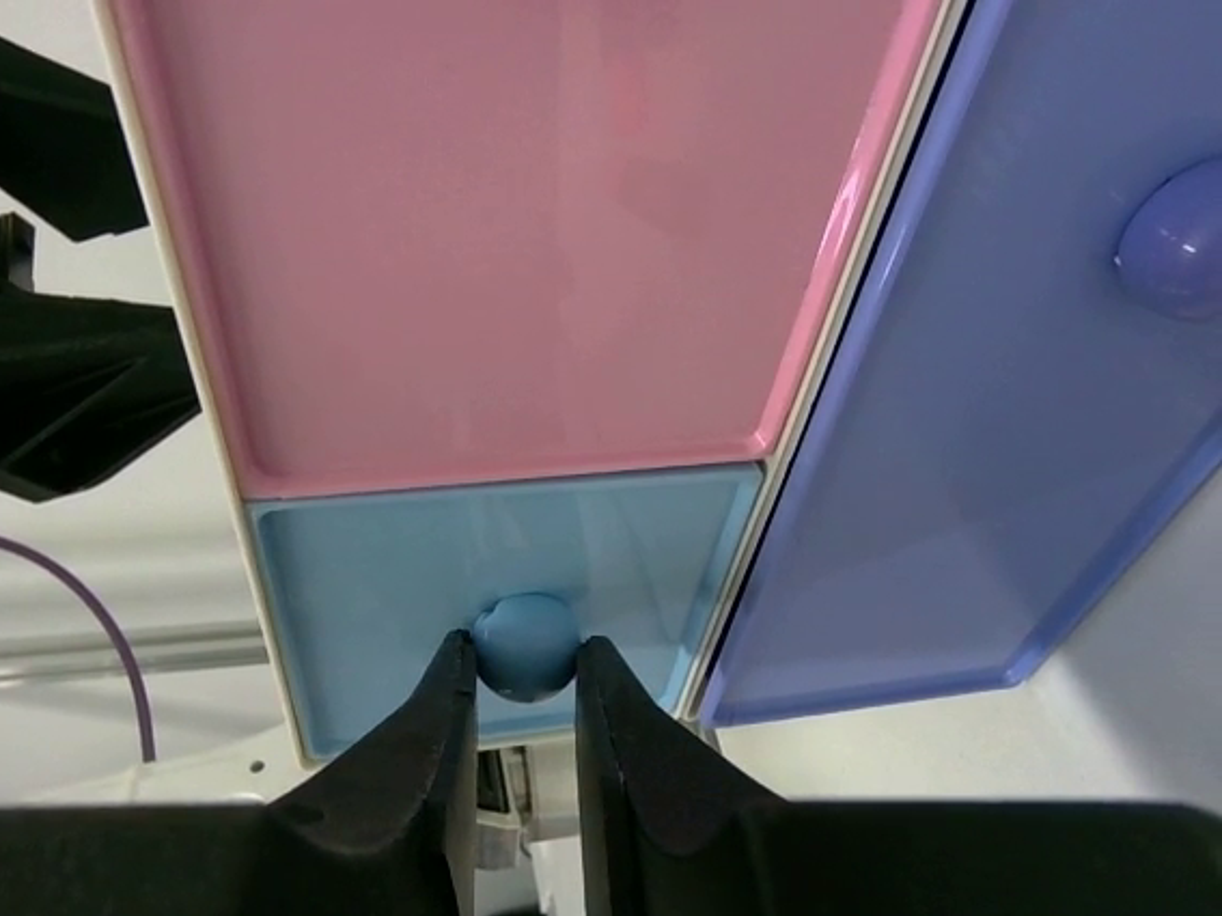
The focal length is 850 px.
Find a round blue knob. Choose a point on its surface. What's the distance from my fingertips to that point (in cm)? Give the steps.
Where the fingertips would meet: at (532, 651), depth ~ 14.9 cm
Round blue knob: at (1171, 242), depth ~ 9.8 cm
Ahead = object depth - fingertip depth = 9.8 - 14.9 = -5.1 cm
Right of the fingertips ~ 7.5 cm
Down from the fingertips ~ -5.5 cm
Straight-line distance = sqrt(ahead**2 + right**2 + down**2) = sqrt((-5.1)**2 + 7.5**2 + (-5.5)**2) = 10.6 cm
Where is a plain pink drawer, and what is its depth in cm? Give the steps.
Pixel: (496, 238)
Edges: (175, 248), (848, 248)
Size in pixels = 848 - 175 = 673 px
Actual size ~ 7.5 cm
Depth = focal length * actual size / size in pixels = 850 * 7.5 / 673 = 9.5 cm
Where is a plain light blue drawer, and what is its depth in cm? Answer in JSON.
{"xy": [1014, 425], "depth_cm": 12.5}
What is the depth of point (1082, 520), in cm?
14.6
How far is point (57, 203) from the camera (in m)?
0.238
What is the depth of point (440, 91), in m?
0.081
